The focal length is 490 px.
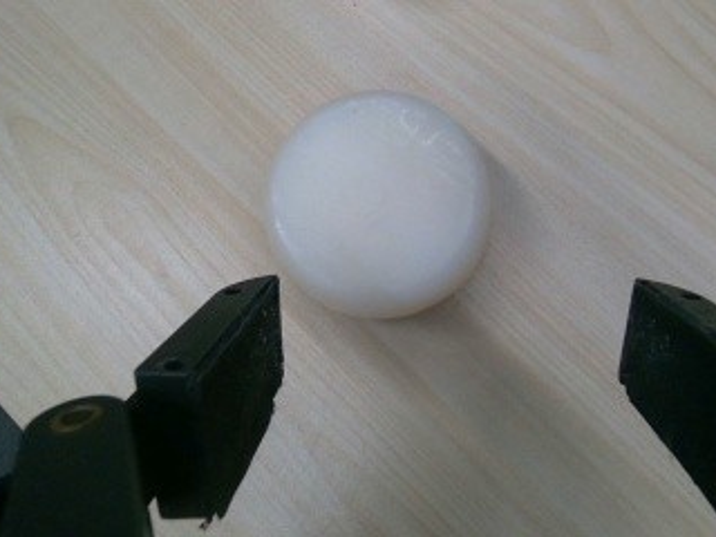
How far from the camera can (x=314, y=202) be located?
13.5cm

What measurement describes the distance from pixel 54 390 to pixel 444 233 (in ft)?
0.469

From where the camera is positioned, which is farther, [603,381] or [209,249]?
[209,249]

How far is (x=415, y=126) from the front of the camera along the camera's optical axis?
0.135 m

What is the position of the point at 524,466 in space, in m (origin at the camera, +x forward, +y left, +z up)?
(0.150, -0.053, -0.063)

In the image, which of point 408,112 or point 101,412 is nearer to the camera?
point 101,412

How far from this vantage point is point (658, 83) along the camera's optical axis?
16.2 centimetres

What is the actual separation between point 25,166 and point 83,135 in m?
0.024

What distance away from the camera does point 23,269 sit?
18.3 centimetres

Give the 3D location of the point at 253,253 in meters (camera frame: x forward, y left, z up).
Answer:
(0.172, 0.035, 0.005)

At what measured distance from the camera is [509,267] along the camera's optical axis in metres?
0.159

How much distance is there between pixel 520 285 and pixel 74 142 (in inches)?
6.60

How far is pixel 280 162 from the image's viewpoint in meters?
0.140

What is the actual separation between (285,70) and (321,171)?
0.215ft

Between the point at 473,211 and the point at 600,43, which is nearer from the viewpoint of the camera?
the point at 473,211

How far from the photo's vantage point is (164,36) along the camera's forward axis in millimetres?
188

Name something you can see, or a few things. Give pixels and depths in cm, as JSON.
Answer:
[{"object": "soap", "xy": [379, 204], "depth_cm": 13.3}]

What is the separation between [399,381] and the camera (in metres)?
0.159
